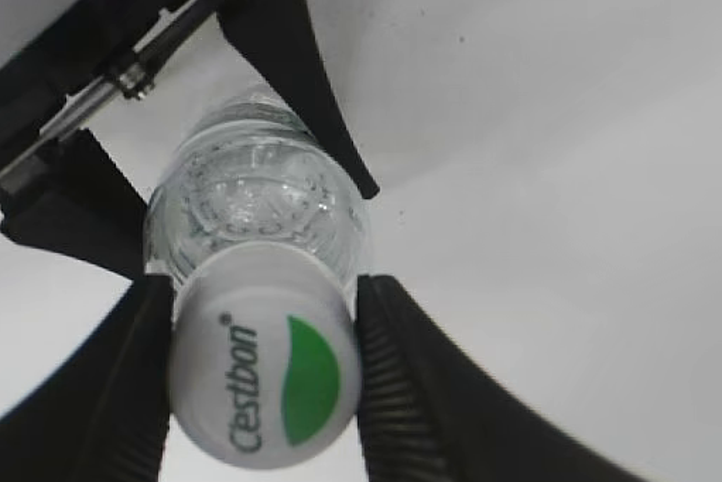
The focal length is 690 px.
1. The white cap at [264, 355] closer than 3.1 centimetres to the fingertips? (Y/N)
Y
